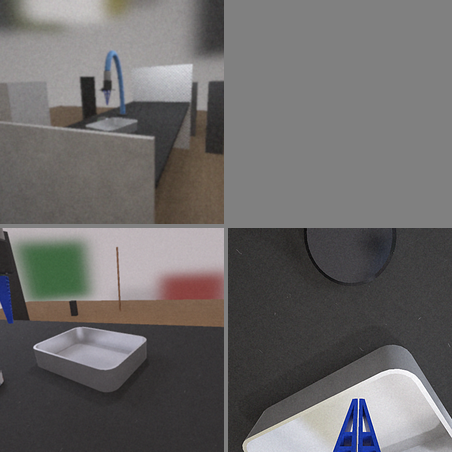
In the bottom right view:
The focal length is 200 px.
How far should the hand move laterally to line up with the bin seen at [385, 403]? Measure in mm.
Maybe 37 mm to the right.
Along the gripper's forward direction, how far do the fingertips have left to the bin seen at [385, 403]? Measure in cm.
Something like 13.1 cm.
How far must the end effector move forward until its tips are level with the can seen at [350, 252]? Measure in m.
That'd be 0.111 m.
